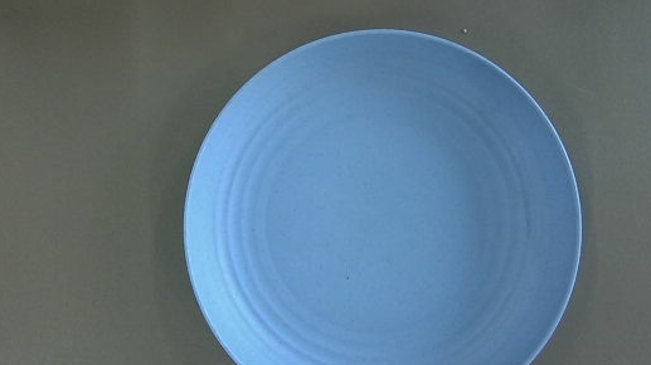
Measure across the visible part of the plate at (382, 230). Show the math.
Physical size: about 23.0 cm
Edge pixels: (184, 228), (582, 228)
Size in pixels = 582 - 184 = 398 px
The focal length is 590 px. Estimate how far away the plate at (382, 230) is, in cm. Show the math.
Depth = focal length * physical size / size in pixels = 590 * 23.0 / 398 = 34.1 cm
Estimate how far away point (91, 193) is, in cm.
36.4
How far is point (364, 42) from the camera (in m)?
0.338
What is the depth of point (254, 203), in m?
0.356
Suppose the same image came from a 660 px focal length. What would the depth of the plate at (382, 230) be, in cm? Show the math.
Depth = focal length * physical size / size in pixels = 660 * 23.0 / 398 = 38.1 cm
